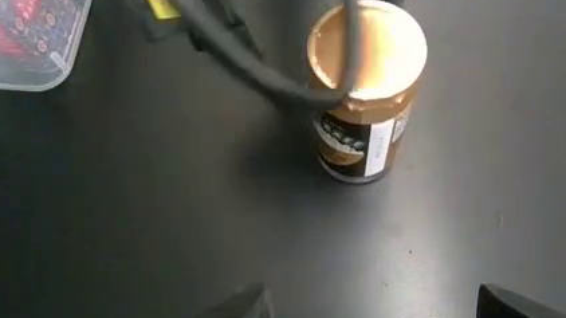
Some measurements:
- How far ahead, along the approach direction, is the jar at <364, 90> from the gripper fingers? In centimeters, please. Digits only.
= 11.6
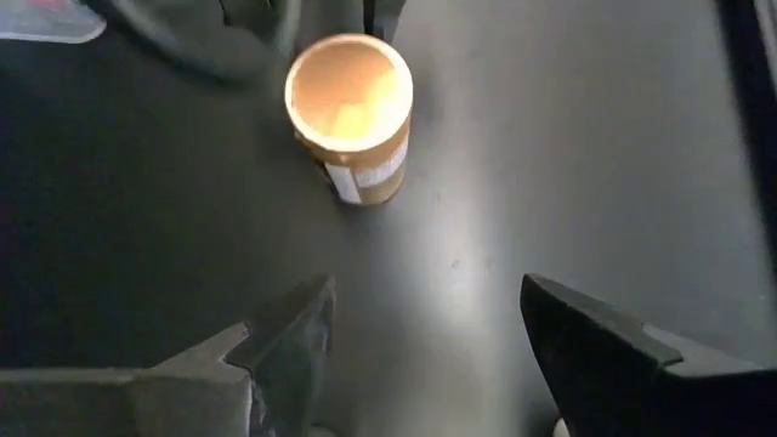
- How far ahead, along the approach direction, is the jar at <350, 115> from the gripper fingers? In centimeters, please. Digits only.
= 9.7
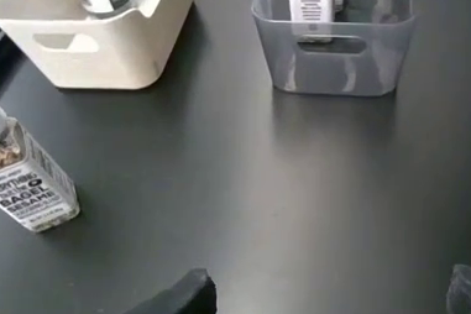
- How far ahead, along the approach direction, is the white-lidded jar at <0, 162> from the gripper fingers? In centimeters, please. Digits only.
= 16.7
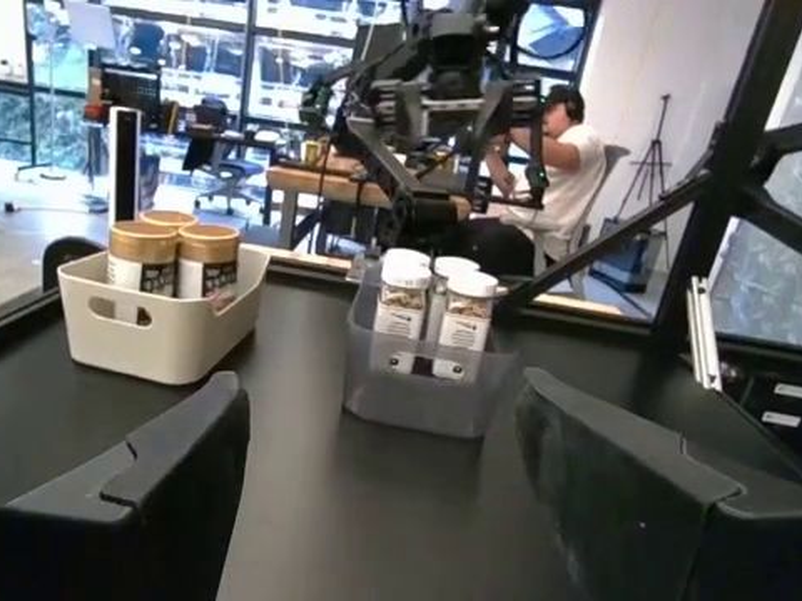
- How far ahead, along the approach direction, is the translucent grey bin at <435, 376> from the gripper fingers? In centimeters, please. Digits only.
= 29.0
